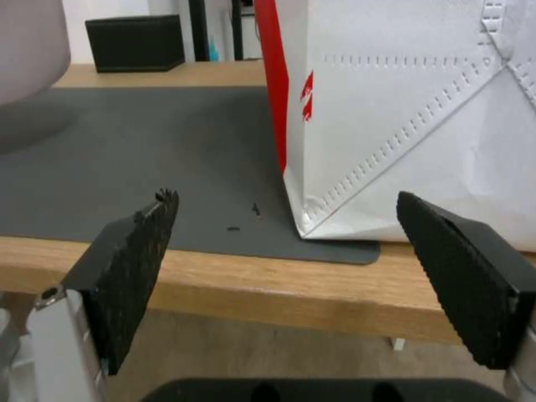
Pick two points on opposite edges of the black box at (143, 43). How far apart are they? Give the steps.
Actual size ≈ 22.8 cm
Edges: (91, 46), (182, 42)
Size in the image = √((182 − 91)² + (46 − 42)²) = 91 px
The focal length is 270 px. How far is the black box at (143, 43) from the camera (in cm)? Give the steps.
Depth = focal length × actual size / size in the image = 270 × 22.8 / 91 = 67.6 cm
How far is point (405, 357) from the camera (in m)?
0.975
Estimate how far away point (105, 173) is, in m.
0.303
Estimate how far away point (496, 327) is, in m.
0.076
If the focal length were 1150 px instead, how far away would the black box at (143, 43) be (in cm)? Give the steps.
Depth = focal length × actual size / size in the image = 1150 × 22.8 / 91 = 288.1 cm
